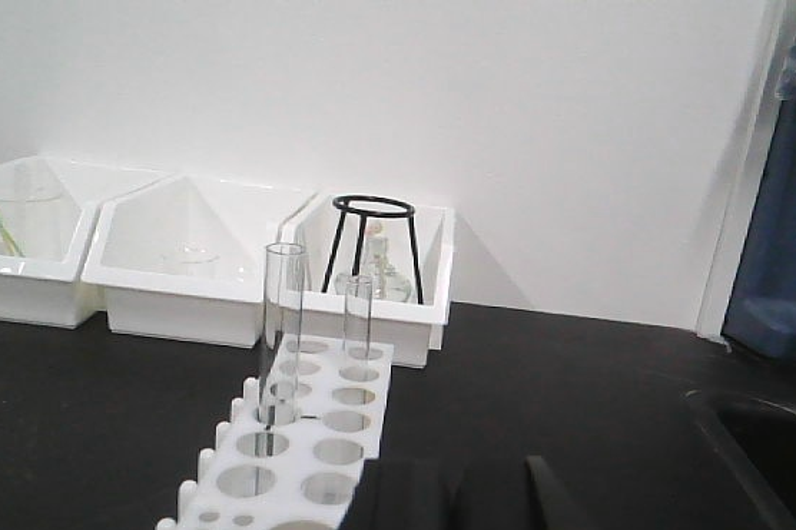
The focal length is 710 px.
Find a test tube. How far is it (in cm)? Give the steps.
Pixel: (285, 258)
Edge pixels: (276, 425), (285, 244)
Apparent size = √((285 − 276)² + (425 − 244)²) = 181 px
Actual size ≈ 8.5 cm
Depth = focal length × actual size / apparent size = 710 × 8.5 / 181 = 33.3 cm
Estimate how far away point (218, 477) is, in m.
0.291
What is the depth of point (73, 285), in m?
0.614
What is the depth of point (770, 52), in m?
0.749
